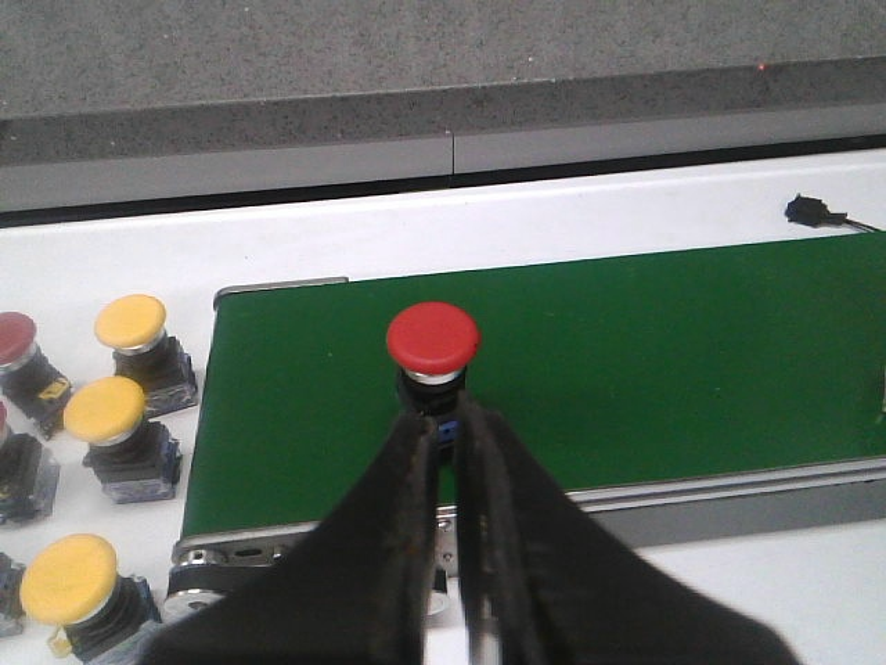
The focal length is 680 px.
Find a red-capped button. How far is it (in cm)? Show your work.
Pixel: (432, 335)
Opposite edges: (386, 338), (479, 338)
Size in the image = 479 - 386 = 93 px
Actual size ≈ 4.1 cm
Depth = focal length * actual size / size in the image = 680 * 4.1 / 93 = 30.0 cm
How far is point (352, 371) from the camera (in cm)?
36.4
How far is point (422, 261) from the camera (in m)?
0.518
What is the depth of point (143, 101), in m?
0.494
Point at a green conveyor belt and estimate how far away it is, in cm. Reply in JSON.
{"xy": [690, 363], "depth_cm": 36.1}
